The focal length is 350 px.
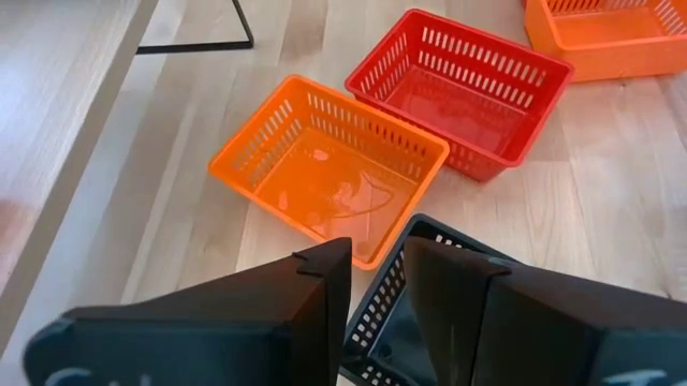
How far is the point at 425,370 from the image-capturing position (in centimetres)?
24.0

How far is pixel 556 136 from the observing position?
31.9 centimetres

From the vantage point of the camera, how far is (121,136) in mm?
353

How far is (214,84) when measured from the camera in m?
0.379

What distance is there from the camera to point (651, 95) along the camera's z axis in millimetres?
332

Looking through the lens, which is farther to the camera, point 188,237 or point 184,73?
point 184,73

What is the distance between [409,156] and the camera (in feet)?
0.942

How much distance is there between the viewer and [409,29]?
32.9cm

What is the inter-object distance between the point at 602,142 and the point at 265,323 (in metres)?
0.373

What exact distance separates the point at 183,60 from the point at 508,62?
0.347 m

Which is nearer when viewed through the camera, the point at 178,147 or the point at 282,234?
the point at 282,234

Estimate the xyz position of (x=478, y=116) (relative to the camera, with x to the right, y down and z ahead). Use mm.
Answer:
(127, -78, 333)

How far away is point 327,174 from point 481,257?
249mm

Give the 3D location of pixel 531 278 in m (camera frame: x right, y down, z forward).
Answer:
(0.032, 0.014, 0.060)

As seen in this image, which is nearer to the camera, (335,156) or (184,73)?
(335,156)

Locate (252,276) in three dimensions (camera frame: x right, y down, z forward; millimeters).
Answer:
(-17, 14, 62)

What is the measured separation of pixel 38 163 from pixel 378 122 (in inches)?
8.37

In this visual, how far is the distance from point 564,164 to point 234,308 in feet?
1.105

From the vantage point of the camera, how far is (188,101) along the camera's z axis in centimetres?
37.0

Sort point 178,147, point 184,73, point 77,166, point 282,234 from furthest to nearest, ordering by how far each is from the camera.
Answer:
point 184,73 > point 178,147 > point 282,234 > point 77,166

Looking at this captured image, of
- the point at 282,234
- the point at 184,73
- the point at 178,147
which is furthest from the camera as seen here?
the point at 184,73

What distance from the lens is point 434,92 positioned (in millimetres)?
349

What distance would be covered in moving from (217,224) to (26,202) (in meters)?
0.149
